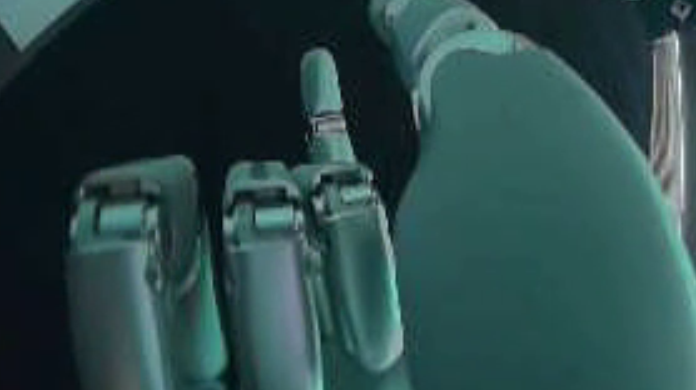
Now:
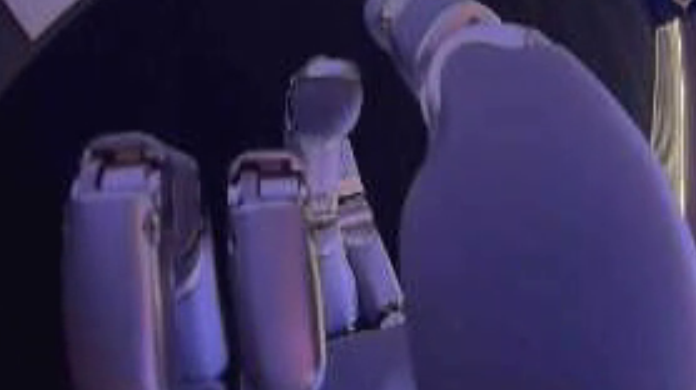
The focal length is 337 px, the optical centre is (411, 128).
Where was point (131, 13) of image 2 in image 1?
[119, 25]
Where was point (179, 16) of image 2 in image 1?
[166, 28]
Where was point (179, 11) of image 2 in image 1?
[166, 23]
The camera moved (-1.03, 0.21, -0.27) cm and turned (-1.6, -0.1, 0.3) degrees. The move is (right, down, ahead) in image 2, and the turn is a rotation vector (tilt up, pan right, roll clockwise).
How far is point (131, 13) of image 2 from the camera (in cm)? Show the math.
Match in image 1: (119, 25)
Lens distortion: too large to triangulate
Depth by eye ≈ 17.9 cm
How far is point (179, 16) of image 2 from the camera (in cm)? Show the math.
Match in image 1: (166, 28)
Lens distortion: too large to triangulate
Depth by eye ≈ 20.4 cm
